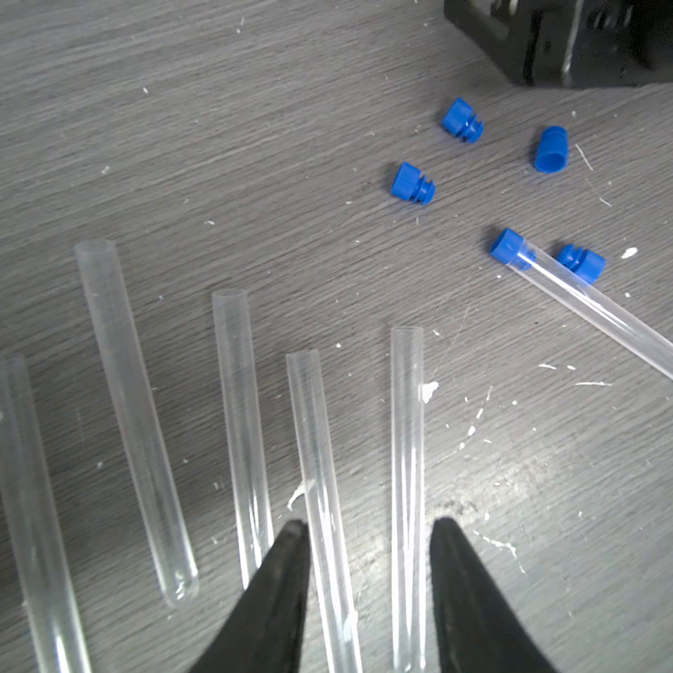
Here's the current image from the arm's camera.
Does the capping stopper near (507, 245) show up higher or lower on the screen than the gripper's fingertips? higher
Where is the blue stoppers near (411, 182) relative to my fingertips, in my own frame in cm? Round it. right by 3, up by 6 and forward by 14
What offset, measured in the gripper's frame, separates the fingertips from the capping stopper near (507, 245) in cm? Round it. right by 7, up by 4 and forward by 13
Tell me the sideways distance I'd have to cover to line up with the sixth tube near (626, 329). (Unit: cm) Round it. right by 14
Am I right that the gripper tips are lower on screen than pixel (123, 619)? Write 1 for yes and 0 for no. 0
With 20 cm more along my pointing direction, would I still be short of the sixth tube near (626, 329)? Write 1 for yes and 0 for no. 0
